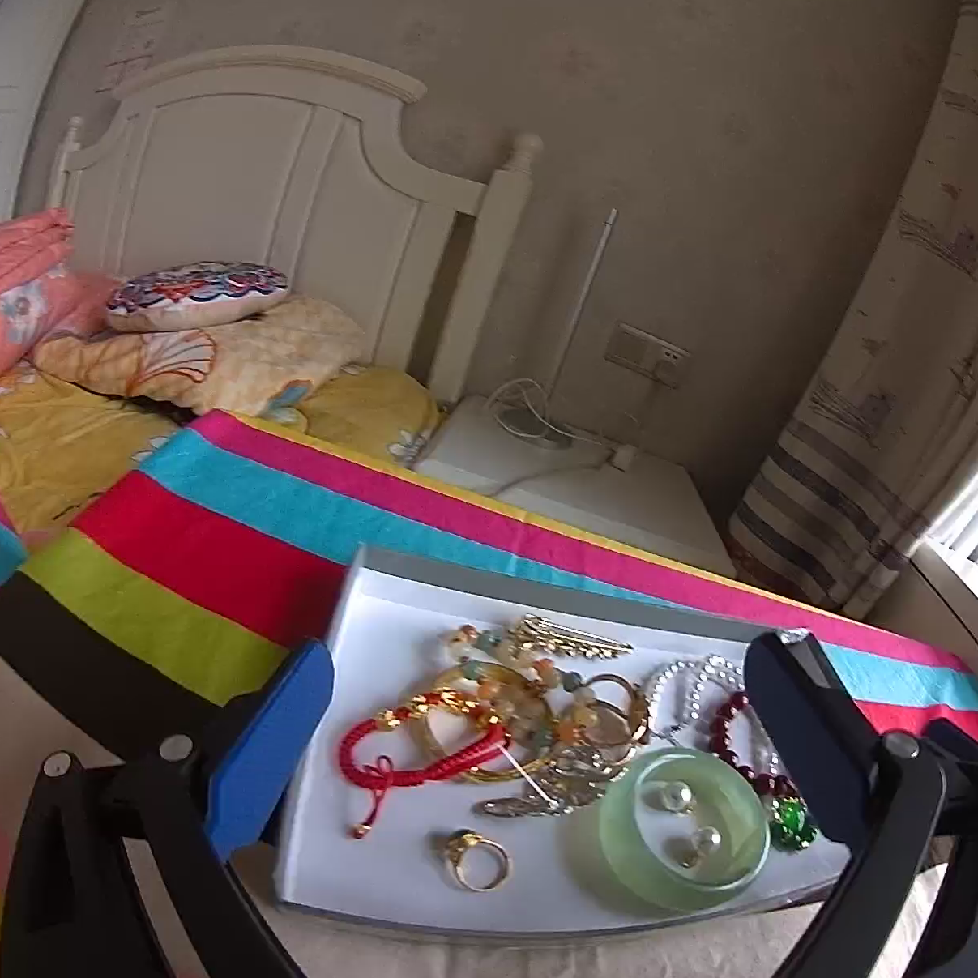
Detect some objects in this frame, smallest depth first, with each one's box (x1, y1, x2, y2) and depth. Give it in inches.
- gold ring: [443, 829, 512, 892], 5.6 in
- red braided bracelet: [338, 690, 510, 839], 6.1 in
- pearl earring: [681, 826, 723, 868], 6.8 in
- gold ring: [410, 664, 557, 784], 7.0 in
- green gemstone pendant: [771, 796, 818, 852], 7.1 in
- green jade bangle: [599, 748, 770, 912], 7.2 in
- pearl earring: [657, 781, 694, 814], 7.5 in
- dark red bead bracelet: [708, 691, 797, 798], 7.8 in
- white box: [275, 548, 849, 943], 9.1 in
- gold hair clip: [508, 614, 633, 660], 9.8 in
- white pearl bracelet: [643, 655, 743, 743], 10.7 in
- colorful round pillow: [106, 262, 288, 332], 24.7 in
- white nightstand: [414, 397, 735, 578], 33.5 in

